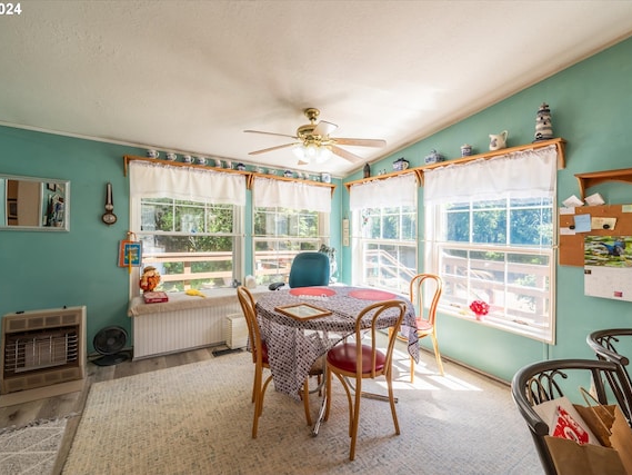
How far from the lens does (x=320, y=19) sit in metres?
1.69

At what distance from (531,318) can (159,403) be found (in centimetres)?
313

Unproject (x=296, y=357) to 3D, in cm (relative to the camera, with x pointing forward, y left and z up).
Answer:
(186, 12, -75)

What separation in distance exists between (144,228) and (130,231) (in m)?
0.17

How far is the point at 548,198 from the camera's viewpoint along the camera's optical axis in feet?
7.74

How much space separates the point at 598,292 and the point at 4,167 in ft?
16.1

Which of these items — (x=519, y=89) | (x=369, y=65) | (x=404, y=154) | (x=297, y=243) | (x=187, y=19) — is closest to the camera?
(x=187, y=19)

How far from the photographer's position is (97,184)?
123 inches

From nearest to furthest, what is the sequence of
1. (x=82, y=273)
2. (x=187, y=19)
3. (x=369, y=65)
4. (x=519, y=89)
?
(x=187, y=19) < (x=369, y=65) < (x=519, y=89) < (x=82, y=273)

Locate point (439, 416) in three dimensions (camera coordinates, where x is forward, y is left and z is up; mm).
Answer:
(2121, -895, -1291)

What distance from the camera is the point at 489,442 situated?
1.84 meters

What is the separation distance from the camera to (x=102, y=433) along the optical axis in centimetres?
197

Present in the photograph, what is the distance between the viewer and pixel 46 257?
2928mm

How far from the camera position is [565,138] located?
7.26 feet

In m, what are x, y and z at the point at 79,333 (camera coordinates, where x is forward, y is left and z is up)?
(2.62, 2.01, -0.81)

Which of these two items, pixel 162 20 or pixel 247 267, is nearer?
pixel 162 20

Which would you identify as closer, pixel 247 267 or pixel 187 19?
pixel 187 19

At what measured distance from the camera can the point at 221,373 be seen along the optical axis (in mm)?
2809

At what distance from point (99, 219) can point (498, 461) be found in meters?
3.86

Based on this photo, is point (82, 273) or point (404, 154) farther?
point (404, 154)

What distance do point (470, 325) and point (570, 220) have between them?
1.27 meters

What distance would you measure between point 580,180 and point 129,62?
127 inches

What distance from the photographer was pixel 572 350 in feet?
7.20
